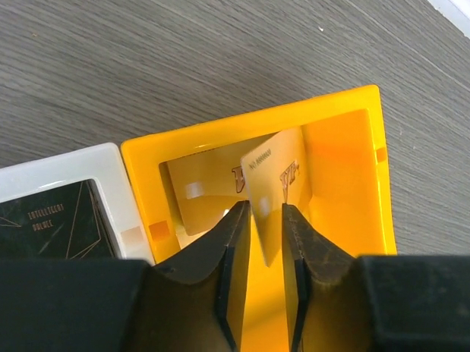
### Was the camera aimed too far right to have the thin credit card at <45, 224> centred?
yes

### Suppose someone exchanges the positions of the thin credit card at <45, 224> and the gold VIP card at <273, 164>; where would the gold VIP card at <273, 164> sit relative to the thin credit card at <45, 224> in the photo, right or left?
left

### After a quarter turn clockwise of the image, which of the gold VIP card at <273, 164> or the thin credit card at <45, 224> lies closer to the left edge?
the thin credit card

